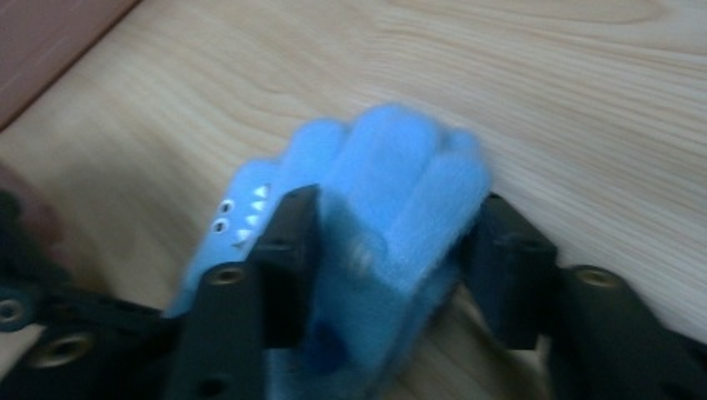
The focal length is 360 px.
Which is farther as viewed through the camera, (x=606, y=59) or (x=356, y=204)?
(x=606, y=59)

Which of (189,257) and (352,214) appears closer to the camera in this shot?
(352,214)

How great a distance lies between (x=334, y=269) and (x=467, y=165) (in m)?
0.040

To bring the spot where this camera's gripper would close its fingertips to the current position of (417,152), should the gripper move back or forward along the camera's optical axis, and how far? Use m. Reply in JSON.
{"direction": "back", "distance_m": 0.024}

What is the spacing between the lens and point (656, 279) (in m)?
0.092

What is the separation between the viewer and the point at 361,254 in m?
0.093

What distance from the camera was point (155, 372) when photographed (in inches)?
2.42

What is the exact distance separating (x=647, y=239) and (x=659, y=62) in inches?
2.39

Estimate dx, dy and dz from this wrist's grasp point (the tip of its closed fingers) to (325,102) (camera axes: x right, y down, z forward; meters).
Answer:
(-0.020, -0.047, 0.038)

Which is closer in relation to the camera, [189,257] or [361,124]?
[361,124]

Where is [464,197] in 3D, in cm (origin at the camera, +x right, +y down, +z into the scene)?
(2.5, 0.0, 8.2)

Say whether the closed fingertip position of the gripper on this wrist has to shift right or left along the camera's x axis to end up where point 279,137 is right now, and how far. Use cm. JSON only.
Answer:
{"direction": "left", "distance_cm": 3.9}

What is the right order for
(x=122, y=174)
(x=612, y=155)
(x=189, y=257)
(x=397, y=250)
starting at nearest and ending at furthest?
(x=397, y=250)
(x=612, y=155)
(x=189, y=257)
(x=122, y=174)

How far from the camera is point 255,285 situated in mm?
63

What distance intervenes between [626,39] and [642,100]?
2.6cm

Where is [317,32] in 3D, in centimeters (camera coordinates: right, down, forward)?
(-1.7, -7.9, 17.0)

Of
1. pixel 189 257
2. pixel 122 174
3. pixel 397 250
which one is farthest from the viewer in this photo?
pixel 122 174

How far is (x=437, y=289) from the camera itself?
0.276 feet

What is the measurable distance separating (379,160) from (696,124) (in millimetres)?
95

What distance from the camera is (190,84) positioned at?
7.18 inches

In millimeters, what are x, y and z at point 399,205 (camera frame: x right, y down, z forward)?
(11, 1, 83)

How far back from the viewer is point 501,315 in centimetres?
7.1

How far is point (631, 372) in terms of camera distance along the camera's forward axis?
47 millimetres

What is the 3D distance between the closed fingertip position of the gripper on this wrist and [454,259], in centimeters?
3.0

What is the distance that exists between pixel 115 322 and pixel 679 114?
6.34 inches

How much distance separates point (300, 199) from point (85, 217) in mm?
136

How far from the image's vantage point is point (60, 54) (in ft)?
0.707
